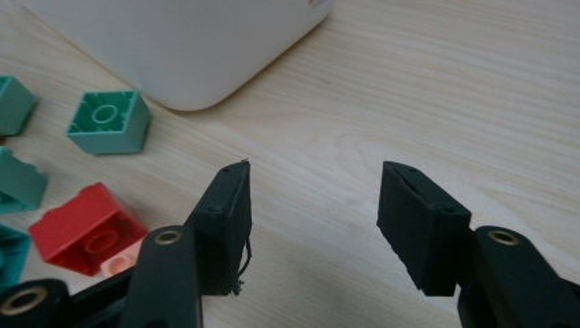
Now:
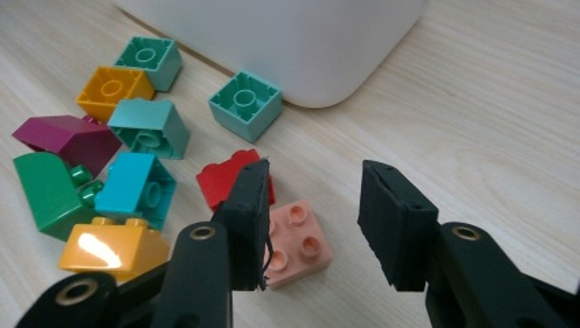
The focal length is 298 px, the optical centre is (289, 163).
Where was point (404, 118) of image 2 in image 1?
[282, 114]
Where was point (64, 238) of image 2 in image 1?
out of view
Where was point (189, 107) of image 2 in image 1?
[46, 147]
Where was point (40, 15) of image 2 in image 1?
out of view
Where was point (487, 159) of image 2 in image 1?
[366, 139]
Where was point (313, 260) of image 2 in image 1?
hidden
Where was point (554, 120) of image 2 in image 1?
[423, 90]
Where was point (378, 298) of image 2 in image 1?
[266, 312]
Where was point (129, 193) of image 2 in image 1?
out of view
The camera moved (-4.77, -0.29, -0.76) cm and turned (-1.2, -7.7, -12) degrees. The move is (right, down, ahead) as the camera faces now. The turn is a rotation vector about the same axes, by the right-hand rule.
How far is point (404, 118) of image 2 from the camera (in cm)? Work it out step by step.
Same point in image 1: (282, 114)
Lens distortion: small
With the camera's turn undone = (282, 114) rotated by (1.2, 7.7, 12) degrees = (333, 111)
Shift in x = 333 - 404 = -71 px
Pixels from centre = 333 - 289 = 44 px
Depth = (focal length * move right - pixels from centre * move ahead) / shift = (298 * (-4.77) - 44 * (-0.76)) / (-71) = (-1421.46 - (-33.44)) / (-71) = -1388.02 / (-71) = 19.5 cm
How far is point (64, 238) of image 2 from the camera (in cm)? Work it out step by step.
Same point in image 1: out of view, so can't triangulate
Estimated depth ~ 13.9 cm
